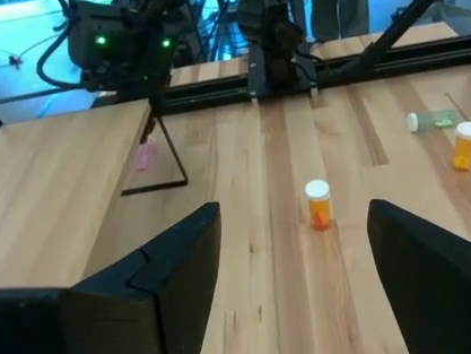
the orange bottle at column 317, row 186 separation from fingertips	303 millimeters.
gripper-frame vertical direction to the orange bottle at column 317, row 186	Down.
